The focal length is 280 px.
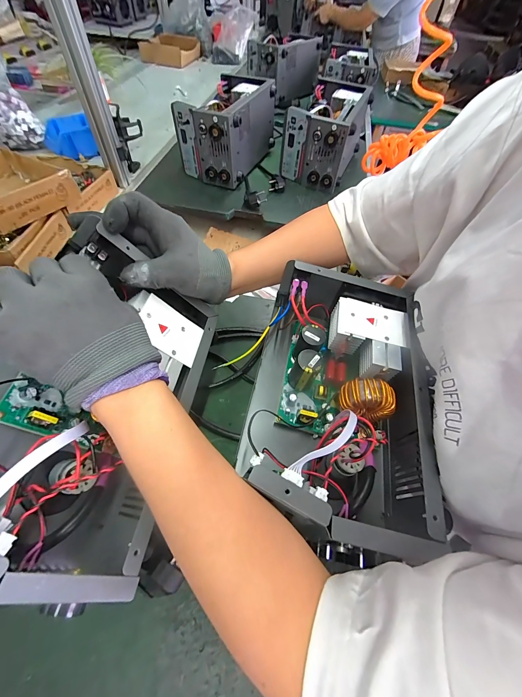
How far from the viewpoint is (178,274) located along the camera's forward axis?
0.28m

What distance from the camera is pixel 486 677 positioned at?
121mm

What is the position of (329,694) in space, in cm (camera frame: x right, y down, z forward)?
(3.3, 16.9, 13.9)

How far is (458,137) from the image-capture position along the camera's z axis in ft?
0.79

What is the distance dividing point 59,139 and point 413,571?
3.526 feet

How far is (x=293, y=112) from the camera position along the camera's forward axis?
675mm

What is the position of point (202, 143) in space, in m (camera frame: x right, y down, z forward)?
(-0.139, -0.489, 0.679)

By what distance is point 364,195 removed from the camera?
35.2cm

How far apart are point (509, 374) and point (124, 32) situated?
2723 mm

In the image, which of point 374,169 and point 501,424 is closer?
point 501,424

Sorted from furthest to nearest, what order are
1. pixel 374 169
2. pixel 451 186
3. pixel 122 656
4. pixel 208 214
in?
pixel 208 214 > pixel 374 169 > pixel 122 656 > pixel 451 186

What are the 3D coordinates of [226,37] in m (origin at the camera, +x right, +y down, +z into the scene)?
(-0.168, -1.498, 1.369)

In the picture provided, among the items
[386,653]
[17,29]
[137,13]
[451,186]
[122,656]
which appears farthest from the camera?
[137,13]

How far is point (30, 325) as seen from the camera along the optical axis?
0.602 ft

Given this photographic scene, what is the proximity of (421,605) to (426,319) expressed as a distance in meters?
0.22

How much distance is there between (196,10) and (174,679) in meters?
2.28

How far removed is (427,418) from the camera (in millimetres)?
262

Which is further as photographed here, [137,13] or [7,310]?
[137,13]

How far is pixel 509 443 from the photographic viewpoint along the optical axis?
185 millimetres

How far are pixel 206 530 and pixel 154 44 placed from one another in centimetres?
192.6

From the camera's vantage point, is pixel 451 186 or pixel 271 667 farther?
pixel 451 186

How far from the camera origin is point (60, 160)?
68.4 cm

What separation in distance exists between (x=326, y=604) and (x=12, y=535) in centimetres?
19.9
